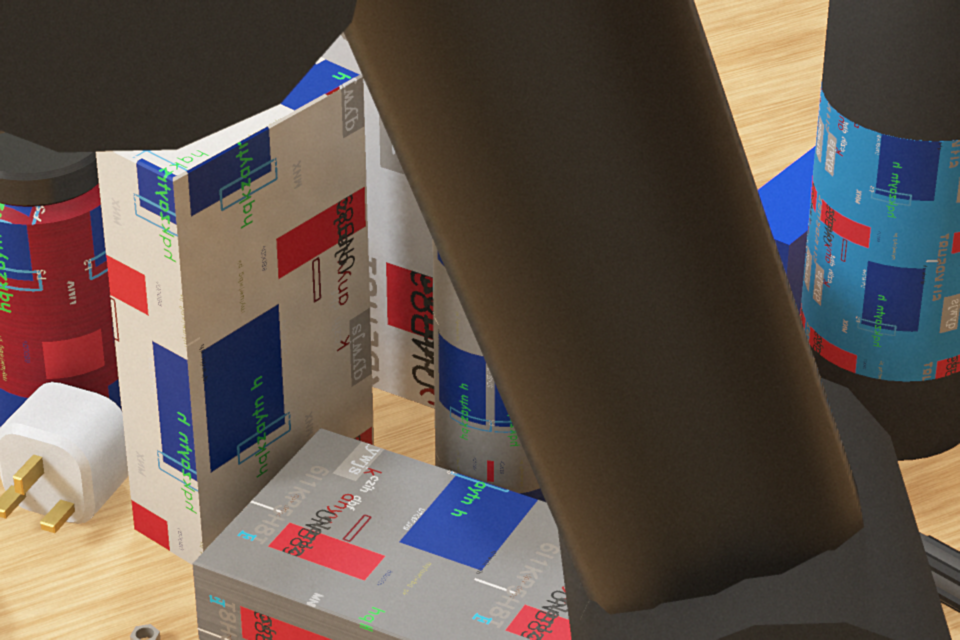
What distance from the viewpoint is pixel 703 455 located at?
621 mm

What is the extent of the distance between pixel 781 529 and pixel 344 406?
0.37m

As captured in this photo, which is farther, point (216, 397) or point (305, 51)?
point (216, 397)

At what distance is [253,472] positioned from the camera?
95.9 cm

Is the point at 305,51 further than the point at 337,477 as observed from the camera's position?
No

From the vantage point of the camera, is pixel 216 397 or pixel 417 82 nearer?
pixel 417 82

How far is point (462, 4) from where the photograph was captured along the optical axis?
1.789 feet

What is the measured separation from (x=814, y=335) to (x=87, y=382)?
29.0 centimetres

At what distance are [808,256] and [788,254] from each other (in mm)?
61

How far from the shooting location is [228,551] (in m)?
0.91

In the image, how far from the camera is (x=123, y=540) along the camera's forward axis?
0.97 m

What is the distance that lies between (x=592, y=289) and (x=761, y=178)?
61.7 centimetres

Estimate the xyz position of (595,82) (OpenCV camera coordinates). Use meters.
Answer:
(0.026, -0.053, 0.560)

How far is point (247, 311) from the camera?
918 mm

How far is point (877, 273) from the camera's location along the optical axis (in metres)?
0.97

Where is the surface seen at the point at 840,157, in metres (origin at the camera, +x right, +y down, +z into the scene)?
(0.137, -0.062, 0.955)

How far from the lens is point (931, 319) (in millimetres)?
977

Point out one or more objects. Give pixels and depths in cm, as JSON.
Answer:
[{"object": "box", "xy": [239, 304], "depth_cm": 91.3}]
